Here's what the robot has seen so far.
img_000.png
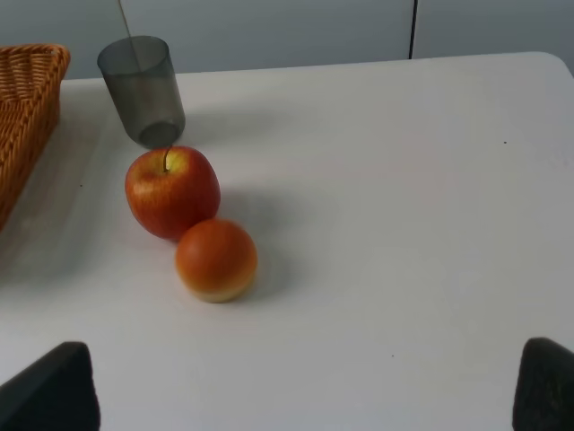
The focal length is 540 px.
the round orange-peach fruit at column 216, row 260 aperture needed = 0.06 m
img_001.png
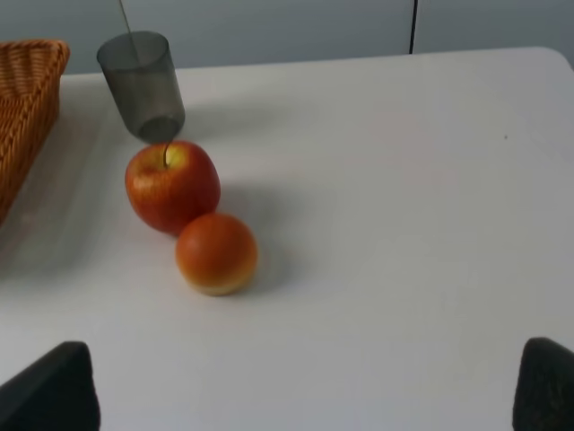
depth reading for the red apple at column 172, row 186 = 0.43 m
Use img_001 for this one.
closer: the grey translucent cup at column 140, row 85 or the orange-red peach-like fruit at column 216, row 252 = the orange-red peach-like fruit
